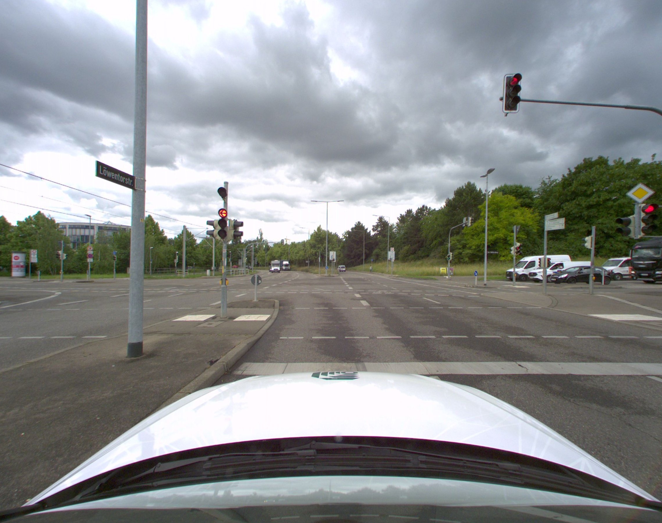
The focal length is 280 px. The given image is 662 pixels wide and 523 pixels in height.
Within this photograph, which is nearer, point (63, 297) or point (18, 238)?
point (63, 297)

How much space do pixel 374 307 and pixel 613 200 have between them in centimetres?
5237

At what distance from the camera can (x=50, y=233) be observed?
45.2 meters

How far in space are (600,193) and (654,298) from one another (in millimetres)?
41518

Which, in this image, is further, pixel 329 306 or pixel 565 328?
pixel 329 306

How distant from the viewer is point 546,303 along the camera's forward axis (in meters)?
11.0

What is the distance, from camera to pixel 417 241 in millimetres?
69881

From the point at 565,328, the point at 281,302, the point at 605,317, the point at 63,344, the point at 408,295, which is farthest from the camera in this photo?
the point at 408,295

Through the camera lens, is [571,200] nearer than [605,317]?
No

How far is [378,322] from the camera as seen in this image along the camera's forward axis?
7.42m

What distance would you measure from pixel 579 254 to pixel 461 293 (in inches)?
1601

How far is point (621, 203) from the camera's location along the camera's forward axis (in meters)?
39.7

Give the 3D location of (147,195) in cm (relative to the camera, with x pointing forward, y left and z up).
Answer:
(457, 296, 104)

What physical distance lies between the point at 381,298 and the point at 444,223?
152 feet

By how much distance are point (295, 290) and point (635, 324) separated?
14.6 meters

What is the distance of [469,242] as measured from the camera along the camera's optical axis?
157 ft

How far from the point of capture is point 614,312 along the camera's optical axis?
28.6 ft

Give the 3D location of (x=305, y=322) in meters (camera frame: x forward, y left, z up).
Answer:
(7.58, 0.69, -1.63)

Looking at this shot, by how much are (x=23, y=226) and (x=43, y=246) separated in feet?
45.5

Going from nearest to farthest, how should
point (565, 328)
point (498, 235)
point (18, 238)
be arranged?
point (565, 328) → point (498, 235) → point (18, 238)

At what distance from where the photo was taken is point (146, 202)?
4513 mm

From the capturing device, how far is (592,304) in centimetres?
1047

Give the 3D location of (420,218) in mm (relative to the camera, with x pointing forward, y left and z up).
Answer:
(69608, -21975, 10325)
